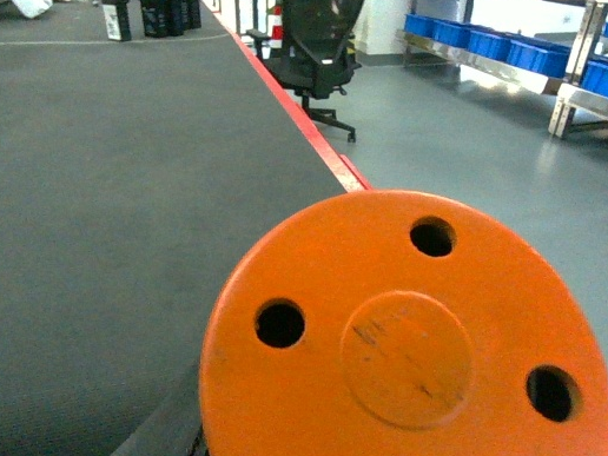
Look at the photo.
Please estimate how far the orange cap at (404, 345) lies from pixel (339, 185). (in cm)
Approx. 57.6cm.
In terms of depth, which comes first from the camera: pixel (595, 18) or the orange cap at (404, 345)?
The orange cap at (404, 345).
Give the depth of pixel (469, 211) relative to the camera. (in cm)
Approx. 8.4cm.
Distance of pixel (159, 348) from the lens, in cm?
Approx. 38.5cm.
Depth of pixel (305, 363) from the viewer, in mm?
Approx. 72mm.
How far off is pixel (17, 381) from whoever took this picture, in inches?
Approx. 13.9in.
